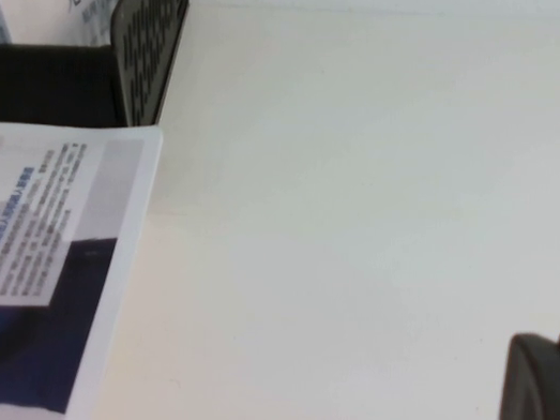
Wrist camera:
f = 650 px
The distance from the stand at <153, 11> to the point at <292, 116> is 4.4 in.
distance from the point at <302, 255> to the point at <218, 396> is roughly 3.6 in
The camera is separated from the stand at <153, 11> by 16.2 in.
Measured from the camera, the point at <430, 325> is 12.2 in away.
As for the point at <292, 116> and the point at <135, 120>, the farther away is the point at <292, 116>.
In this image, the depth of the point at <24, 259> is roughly 10.7 in.
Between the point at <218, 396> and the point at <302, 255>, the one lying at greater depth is the point at <302, 255>.
